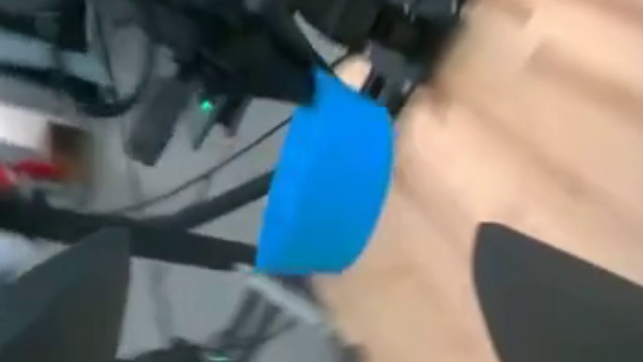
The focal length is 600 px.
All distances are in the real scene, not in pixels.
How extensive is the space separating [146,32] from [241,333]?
711 mm

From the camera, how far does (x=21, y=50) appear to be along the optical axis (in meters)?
5.201

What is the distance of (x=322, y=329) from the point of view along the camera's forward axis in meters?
0.809

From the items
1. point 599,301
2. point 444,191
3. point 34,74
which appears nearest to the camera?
point 599,301

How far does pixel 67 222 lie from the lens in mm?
687

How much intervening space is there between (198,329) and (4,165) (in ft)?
10.937

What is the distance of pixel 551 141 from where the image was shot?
59.6 cm

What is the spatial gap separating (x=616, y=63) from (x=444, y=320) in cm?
30.1

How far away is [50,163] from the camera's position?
5.308 m

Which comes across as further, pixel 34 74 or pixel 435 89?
pixel 34 74

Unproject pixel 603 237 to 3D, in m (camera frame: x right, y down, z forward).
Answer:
(0.235, 0.046, 0.537)

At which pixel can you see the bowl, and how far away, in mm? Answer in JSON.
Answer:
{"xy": [327, 191], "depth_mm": 291}

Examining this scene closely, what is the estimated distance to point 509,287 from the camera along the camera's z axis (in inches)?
3.83

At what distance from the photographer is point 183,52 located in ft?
1.048

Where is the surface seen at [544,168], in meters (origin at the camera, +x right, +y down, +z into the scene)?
(0.210, -0.013, 0.597)

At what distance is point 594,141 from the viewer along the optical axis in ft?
1.843

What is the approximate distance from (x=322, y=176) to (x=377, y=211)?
0.036m

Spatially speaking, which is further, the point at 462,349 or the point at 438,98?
the point at 438,98
